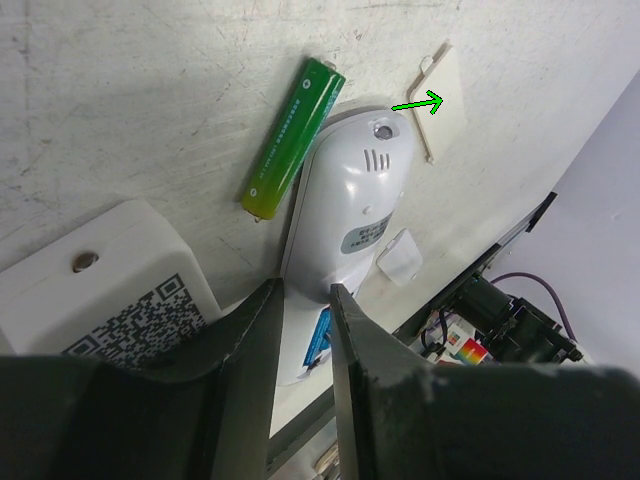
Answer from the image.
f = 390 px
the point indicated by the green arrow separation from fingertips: 9.2 cm
